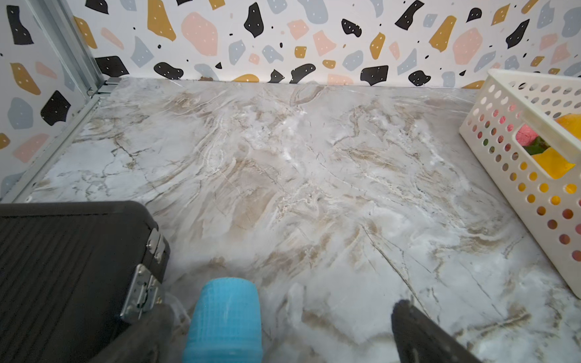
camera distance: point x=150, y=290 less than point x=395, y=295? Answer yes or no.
yes

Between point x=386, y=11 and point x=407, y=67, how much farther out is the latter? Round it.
Looks like 7 centimeters.

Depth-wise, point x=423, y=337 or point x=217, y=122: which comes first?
It's point x=423, y=337.

